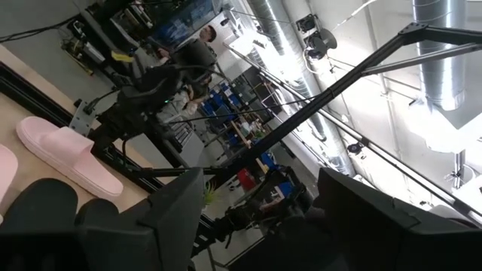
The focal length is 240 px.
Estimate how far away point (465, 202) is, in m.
2.293
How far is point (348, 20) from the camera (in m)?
3.185
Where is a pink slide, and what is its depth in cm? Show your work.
Position in the image: (59, 146)
Endpoints: (60, 171), (83, 137)
Apparent span = sqrt((83 - 60)**2 + (171 - 137)**2) = 41 px
Real span ~ 8.7 cm
Distance from the camera = focal length * real span / apparent span = 240 * 8.7 / 41 = 50.9 cm
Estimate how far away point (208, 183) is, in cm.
79.0
